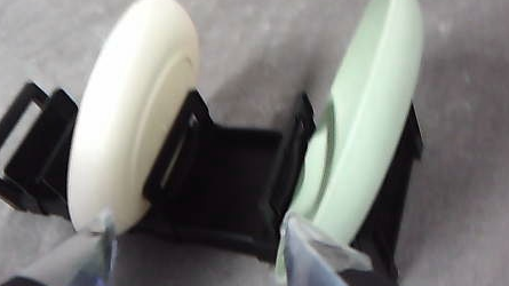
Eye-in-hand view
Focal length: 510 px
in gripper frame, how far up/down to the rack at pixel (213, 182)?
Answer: Down: 14.0 centimetres
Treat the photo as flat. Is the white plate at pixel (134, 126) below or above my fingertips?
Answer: Above
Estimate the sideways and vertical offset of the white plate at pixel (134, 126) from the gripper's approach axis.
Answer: Left: 4.3 centimetres and down: 4.9 centimetres
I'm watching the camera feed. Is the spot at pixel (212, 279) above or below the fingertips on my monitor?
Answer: Below
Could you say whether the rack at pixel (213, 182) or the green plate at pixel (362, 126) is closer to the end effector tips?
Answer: The green plate
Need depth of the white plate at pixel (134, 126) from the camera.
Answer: 33.9 centimetres
